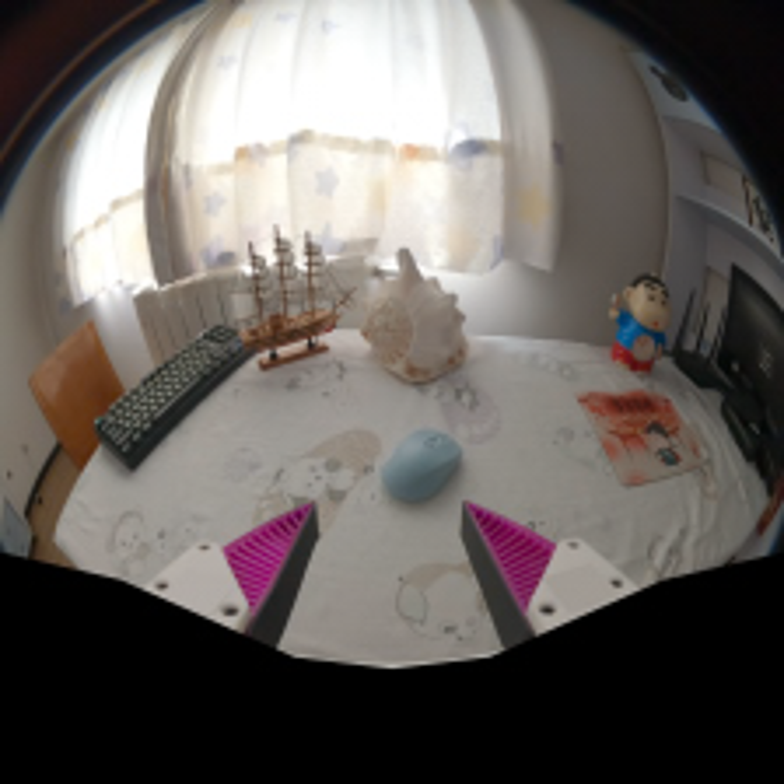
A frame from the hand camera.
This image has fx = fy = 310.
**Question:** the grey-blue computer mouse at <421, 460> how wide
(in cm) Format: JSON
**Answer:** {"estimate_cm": 6.2}

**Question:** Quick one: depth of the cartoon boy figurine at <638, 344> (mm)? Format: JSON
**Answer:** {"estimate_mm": 479}

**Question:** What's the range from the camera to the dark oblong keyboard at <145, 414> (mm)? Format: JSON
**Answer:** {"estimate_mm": 321}

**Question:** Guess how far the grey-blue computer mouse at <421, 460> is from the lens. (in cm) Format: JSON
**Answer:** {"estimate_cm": 30.1}

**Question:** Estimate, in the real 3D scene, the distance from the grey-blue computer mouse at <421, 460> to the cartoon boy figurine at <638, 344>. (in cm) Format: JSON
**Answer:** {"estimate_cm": 54.6}

